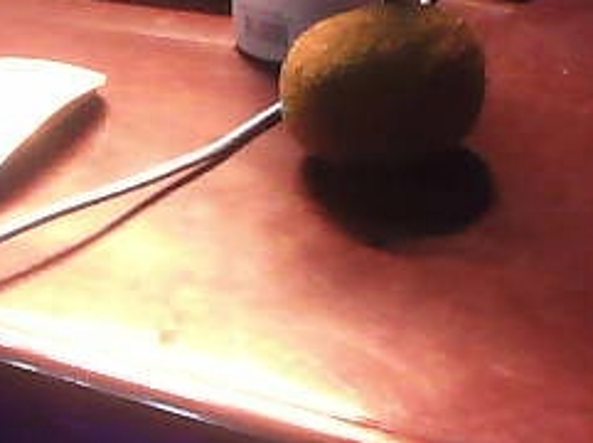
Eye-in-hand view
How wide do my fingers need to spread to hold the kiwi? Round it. 0.07 metres
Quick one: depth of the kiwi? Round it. 0.37 metres
